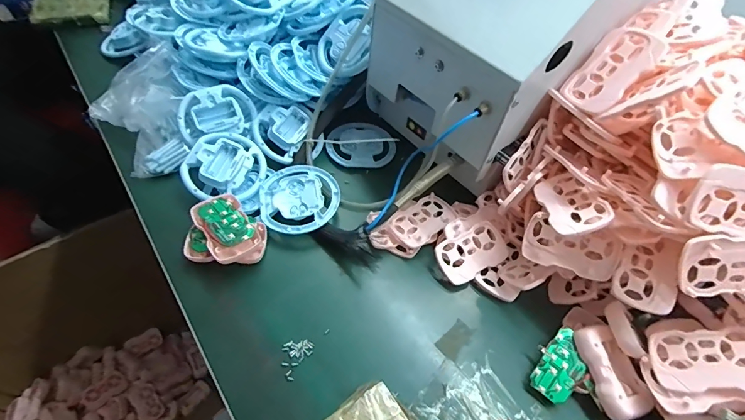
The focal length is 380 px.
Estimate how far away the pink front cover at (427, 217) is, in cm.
48.5
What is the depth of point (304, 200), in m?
0.476
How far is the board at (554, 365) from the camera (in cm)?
38.7
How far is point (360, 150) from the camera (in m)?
0.572
